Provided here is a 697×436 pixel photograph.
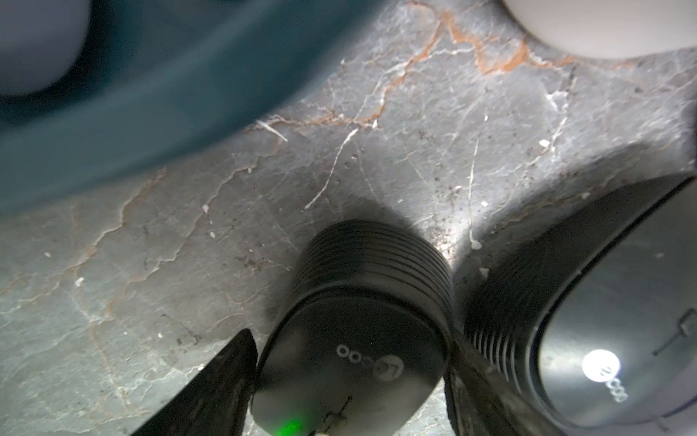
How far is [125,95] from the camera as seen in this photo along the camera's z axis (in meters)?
0.077

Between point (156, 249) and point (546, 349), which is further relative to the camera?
point (156, 249)

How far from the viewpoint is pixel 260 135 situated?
0.084 metres

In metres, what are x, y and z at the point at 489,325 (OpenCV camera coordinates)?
(0.049, 0.038, 0.084)

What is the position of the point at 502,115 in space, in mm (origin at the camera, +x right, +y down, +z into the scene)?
(52, -29, 83)

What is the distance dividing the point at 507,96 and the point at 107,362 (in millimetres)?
190

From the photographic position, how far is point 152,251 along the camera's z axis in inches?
3.75

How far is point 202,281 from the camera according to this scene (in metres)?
0.098

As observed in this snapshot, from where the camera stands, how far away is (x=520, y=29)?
76mm

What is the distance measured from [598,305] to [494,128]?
0.189 ft

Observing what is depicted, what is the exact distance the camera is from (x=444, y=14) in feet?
0.247

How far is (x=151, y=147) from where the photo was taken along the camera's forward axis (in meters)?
0.080

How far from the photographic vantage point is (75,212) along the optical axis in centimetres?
9.1

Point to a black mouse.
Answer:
(350, 362)

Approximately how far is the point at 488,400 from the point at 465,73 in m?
0.090

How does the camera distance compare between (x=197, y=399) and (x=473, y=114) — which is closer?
(x=197, y=399)

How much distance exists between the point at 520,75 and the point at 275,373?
0.119m

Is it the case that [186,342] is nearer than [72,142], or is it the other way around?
[72,142]
